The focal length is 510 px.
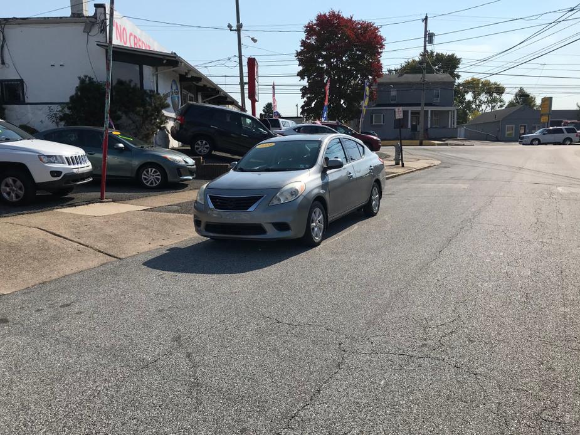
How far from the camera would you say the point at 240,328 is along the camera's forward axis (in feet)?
14.7

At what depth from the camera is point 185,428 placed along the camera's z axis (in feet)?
9.73

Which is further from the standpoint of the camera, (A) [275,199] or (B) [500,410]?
(A) [275,199]

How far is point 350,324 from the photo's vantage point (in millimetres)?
4535

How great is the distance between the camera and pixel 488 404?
3.19 metres

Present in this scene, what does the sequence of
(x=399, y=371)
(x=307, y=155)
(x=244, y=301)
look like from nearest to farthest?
(x=399, y=371) → (x=244, y=301) → (x=307, y=155)

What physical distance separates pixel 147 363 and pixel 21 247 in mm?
4329

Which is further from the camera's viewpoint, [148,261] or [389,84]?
[389,84]

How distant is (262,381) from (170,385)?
623 millimetres

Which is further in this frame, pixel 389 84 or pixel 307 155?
pixel 389 84

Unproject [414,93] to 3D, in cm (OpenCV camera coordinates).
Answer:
(1376, -1365, 5672)

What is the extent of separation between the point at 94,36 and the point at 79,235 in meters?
12.8

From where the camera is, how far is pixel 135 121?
18141mm

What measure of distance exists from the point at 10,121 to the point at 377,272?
1726 cm

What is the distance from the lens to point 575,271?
614 cm

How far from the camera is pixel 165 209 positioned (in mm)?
10594

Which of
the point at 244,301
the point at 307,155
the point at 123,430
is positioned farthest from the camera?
the point at 307,155

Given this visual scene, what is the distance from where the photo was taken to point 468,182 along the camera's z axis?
16.2m

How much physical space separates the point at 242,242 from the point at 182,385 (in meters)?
4.61

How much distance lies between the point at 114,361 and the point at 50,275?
2.96 metres

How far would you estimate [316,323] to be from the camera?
456cm

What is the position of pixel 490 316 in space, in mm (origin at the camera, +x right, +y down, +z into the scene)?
(1824, 906, 4691)

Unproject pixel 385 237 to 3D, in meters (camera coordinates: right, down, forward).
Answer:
(1.52, 0.32, 8.16)
